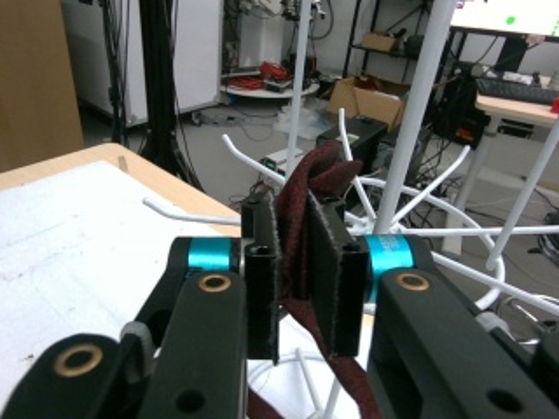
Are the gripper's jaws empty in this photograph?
No, they are not.
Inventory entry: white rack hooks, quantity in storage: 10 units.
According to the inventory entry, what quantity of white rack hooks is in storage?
The inventory entry lists 10 units of white rack hooks in storage.
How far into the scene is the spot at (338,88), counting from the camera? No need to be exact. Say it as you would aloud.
Two thousand seven hundred eighteen millimetres.
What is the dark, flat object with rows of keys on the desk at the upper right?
A computer keyboard.
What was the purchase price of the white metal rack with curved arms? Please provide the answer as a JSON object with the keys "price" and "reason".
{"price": null, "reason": "The price cannot be determined from the photograph."}
